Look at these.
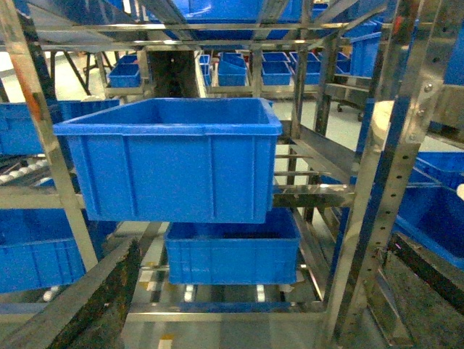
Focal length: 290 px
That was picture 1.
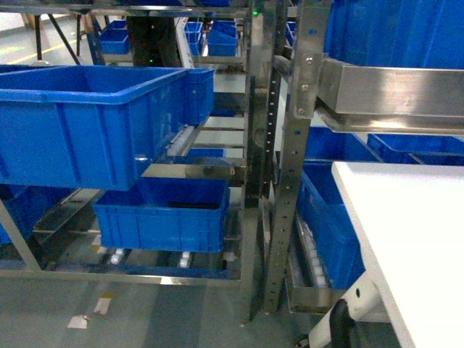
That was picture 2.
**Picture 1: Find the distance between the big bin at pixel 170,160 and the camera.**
45.8 cm

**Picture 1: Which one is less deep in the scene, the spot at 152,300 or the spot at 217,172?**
the spot at 217,172

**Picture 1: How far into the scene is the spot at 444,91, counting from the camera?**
56.0 cm

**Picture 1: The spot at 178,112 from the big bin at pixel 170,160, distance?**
47.7 cm

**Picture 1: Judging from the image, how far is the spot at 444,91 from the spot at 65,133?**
67.0 cm

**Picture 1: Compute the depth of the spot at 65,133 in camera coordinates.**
44.2 cm

